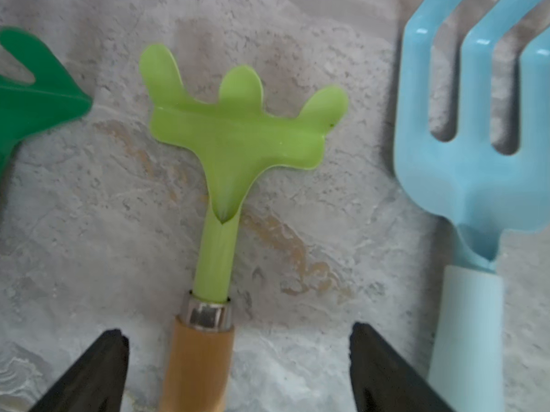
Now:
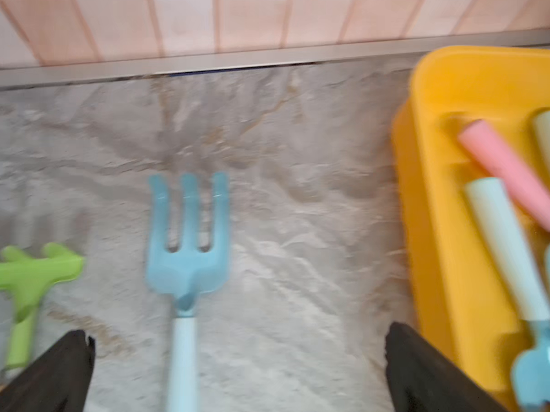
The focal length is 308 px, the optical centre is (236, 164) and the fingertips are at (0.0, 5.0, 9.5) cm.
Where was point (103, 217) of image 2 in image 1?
[302, 47]
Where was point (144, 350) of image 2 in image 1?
[371, 301]
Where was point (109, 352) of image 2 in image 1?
[308, 287]
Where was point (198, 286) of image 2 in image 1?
[495, 217]
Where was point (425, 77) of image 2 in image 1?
out of view
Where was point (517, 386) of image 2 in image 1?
out of view
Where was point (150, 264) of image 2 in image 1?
[399, 154]
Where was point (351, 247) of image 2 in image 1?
out of view
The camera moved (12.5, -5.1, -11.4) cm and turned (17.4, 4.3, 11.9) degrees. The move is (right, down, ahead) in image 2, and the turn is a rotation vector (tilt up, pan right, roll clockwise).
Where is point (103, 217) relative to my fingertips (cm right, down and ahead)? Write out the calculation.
Same point in image 1: (302, 47)
Lens distortion: small
Without the rotation = (302, 47) rotated by (-17.4, -4.3, -11.9) degrees = (260, 138)
Disparity in x = 260 - 103 = 157 px
Pixels from centre = 260 - 236 = 24 px
Depth = (focal length · move right - pixels from centre · move ahead) / disparity = (308 · 12.5 - 24 · (-11.4)) / 157 = (3850 - (-273.6)) / 157 = 4123.6 / 157 = 26.3 cm
Right of the camera ≈ -11.3 cm
Down from the camera ≈ 4.3 cm
From the fingertips = (right, down, depth) - fingertips = (-11.3, 4.3, 26.3) - (0.0, 5.0, 9.5) = (-11.3, -0.7, 16.8) cm
Would closing now pinch that exact spot? no
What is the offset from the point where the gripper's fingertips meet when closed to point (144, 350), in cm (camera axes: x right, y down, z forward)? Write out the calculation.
Same point in image 1: (371, 301)
Lens distortion: small
Without the rotation = (371, 301) rotated by (-17.4, -4.3, -11.9) degrees = (406, 389)
Disparity in x = 406 - 144 = 262 px
Pixels from centre = 406 - 236 = 170 px
Depth = (focal length · move right - pixels from centre · move ahead) / disparity = (308 · 12.5 - 170 · (-11.4)) / 262 = (3850 - (-1938)) / 262 = 5788 / 262 = 22.1 cm
Right of the camera ≈ -6.6 cm
Down from the camera ≈ 12.5 cm
From the fingertips = (right, down, depth) - fingertips = (-6.6, 12.5, 22.1) - (0.0, 5.0, 9.5) = (-6.6, 7.5, 12.6) cm
Would closing now pinch that exact spot? no
